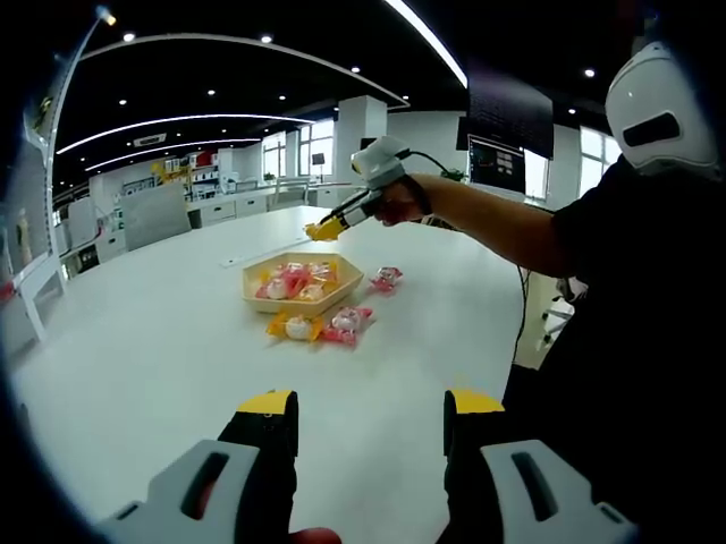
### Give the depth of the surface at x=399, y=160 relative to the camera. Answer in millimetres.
around 342 millimetres

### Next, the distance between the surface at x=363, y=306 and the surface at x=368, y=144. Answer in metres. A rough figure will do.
around 4.06 metres

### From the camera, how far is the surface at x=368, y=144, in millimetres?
around 3694 millimetres

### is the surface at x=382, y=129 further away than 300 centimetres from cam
yes

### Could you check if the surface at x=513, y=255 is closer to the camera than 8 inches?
no

